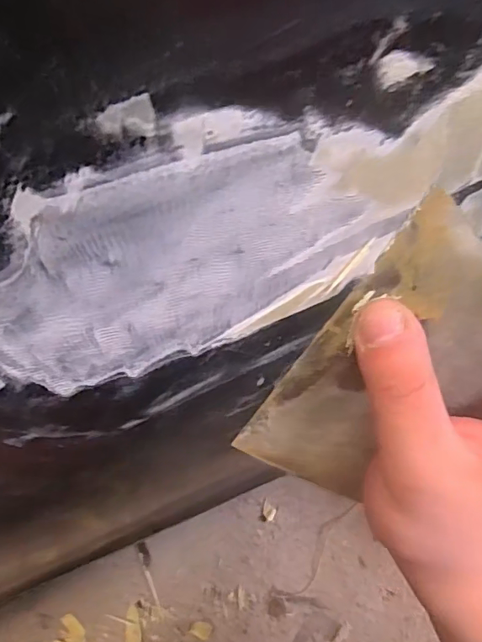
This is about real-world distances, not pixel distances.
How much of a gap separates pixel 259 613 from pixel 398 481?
0.645 meters

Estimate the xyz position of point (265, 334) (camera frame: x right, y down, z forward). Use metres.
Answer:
(0.008, 0.005, 0.167)

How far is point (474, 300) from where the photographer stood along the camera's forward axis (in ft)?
0.516

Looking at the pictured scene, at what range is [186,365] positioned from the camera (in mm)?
162

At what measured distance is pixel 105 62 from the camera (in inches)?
3.48

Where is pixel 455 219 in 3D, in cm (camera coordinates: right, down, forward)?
(6.0, -2.7, 14.5)

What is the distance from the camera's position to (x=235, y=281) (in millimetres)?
139

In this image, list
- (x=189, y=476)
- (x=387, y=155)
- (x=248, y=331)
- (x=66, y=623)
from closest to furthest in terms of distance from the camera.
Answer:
(x=387, y=155), (x=248, y=331), (x=189, y=476), (x=66, y=623)

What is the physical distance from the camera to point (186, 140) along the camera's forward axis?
10.3 centimetres

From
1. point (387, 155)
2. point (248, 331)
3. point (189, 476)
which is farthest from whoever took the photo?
point (189, 476)

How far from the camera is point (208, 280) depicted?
0.440 ft

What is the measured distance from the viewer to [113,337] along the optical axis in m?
0.136

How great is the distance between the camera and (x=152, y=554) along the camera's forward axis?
743mm

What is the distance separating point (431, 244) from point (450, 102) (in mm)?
41

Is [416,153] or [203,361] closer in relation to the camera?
[416,153]

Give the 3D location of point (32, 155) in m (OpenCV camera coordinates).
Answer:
(-0.036, -0.028, 0.093)

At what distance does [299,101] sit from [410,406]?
0.097m

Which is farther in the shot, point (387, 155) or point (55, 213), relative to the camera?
point (387, 155)

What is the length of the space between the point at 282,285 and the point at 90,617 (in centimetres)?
74.7

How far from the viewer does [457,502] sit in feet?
0.528

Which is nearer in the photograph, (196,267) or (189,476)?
(196,267)

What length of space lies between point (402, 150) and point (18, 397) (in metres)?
0.118
